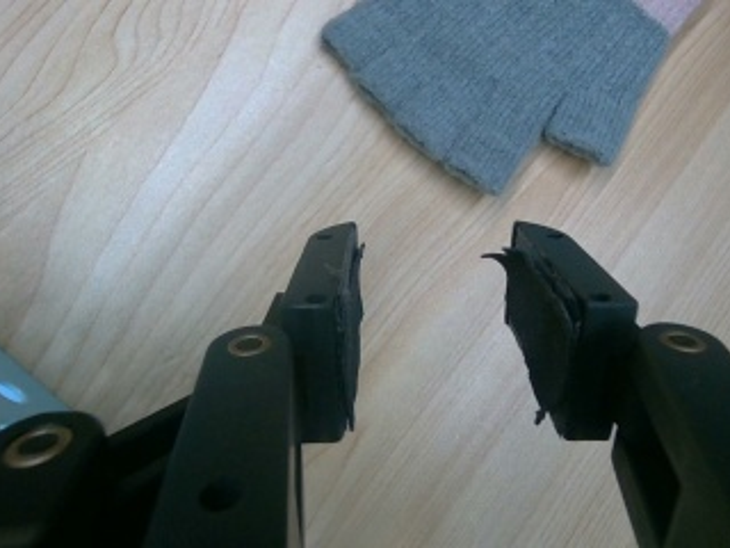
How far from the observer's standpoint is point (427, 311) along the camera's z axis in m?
0.178

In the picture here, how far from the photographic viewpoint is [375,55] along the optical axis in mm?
185

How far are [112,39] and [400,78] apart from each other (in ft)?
0.348

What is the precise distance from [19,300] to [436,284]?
0.458 ft

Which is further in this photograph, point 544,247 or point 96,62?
point 96,62

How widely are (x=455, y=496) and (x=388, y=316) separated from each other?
6.6 centimetres

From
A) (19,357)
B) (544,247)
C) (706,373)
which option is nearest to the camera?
(706,373)

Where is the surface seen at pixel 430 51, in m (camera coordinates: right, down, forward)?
(0.025, -0.085, 0.187)

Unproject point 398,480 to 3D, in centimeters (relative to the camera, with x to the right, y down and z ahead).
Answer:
(1.2, 7.0, 16.8)

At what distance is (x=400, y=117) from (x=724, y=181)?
0.459 ft

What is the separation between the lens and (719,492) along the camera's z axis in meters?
0.048

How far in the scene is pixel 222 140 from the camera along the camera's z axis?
182 millimetres

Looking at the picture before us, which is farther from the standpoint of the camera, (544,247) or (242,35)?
(242,35)

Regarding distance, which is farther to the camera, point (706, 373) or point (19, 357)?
point (19, 357)

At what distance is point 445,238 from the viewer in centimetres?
18.3

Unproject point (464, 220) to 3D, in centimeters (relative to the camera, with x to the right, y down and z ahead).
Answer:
(3.8, -2.0, 18.5)

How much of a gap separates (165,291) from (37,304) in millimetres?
40

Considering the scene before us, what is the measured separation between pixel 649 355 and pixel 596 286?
0.048 feet

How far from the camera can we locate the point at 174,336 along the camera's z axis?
170 millimetres

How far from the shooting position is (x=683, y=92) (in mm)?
201

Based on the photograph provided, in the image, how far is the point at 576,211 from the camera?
0.618 ft

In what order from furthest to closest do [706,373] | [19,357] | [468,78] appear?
1. [468,78]
2. [19,357]
3. [706,373]

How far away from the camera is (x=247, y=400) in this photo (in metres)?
0.066
